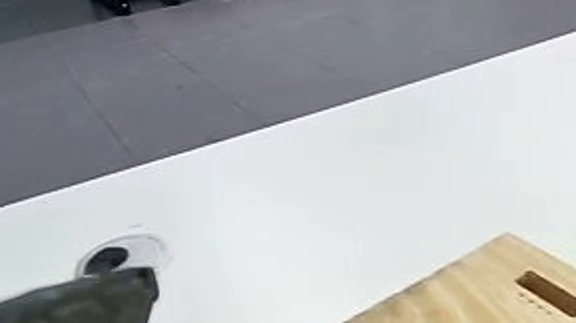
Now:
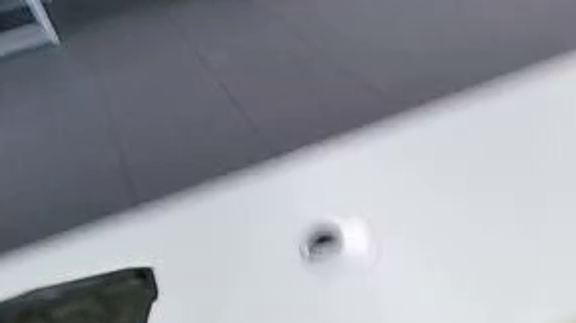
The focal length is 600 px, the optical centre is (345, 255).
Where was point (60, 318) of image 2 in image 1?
on the gripper
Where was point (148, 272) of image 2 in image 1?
on the gripper
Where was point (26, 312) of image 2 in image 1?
on the gripper
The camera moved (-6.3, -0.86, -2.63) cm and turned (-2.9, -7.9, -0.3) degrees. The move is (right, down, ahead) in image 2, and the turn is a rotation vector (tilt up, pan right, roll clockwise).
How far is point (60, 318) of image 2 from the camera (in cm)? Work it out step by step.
Match in image 1: it moves with the camera, so can't triangulate
Depth by eye ≈ 7.3 cm
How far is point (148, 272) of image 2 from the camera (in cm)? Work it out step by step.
Match in image 1: it moves with the camera, so can't triangulate
Depth by eye ≈ 9.9 cm
